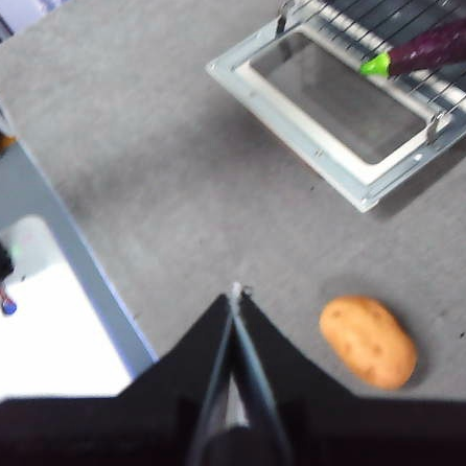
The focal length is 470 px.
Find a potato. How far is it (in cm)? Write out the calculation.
Position in the image: (369, 342)
Edge pixels: (344, 362), (395, 318)
Size in pixels = sqrt((395 - 344)^2 + (362 - 318)^2) = 67 px
True size: about 6.0 cm
Depth = focal length * true size / size in pixels = 470 * 6.0 / 67 = 42.1 cm
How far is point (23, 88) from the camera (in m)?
0.72
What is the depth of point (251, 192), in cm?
56.1
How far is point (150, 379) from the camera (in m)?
0.08
